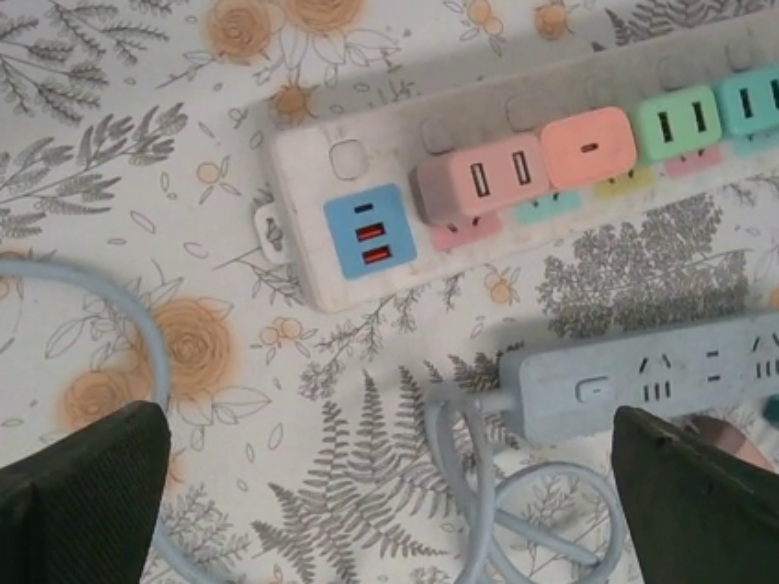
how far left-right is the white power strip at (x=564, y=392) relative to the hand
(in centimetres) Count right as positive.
8
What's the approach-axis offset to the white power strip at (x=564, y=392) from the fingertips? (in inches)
5
